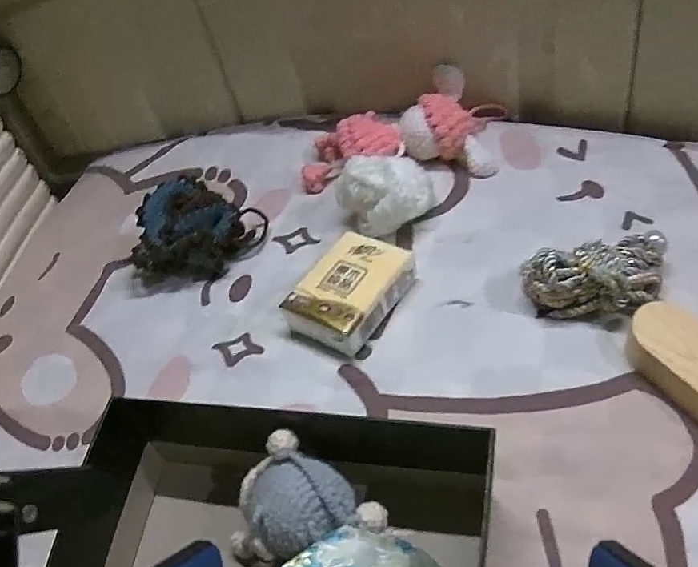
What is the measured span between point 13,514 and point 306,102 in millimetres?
462

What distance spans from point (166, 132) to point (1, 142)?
174 millimetres

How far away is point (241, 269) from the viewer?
0.43 m

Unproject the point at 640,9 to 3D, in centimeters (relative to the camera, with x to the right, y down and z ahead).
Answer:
(20.4, -21.4, 37.1)

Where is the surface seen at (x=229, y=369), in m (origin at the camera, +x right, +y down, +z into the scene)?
(-0.076, 0.053, 0.370)

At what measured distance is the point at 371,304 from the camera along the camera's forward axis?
13.87 inches

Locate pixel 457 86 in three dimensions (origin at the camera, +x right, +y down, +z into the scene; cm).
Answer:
(8.2, -16.0, 45.7)

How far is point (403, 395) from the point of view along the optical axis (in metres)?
0.33

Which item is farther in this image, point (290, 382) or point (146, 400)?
point (290, 382)

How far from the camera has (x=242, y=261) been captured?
43.6 cm

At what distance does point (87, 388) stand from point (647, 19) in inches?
19.06

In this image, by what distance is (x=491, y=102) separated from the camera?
47.7 centimetres

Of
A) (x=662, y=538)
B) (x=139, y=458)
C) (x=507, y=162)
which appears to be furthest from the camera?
(x=507, y=162)

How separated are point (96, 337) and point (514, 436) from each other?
0.31 metres

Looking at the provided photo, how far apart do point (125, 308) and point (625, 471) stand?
0.36 m

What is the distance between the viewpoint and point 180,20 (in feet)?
1.56

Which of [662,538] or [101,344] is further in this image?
[101,344]

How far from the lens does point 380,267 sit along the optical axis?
1.206 feet

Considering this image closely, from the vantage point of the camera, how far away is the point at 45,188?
58.2 centimetres

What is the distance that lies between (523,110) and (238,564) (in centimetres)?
40.4

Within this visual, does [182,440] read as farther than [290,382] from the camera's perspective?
No

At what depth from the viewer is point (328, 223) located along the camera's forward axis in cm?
44.6

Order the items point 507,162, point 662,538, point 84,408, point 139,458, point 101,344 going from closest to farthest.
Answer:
point 662,538
point 139,458
point 84,408
point 101,344
point 507,162
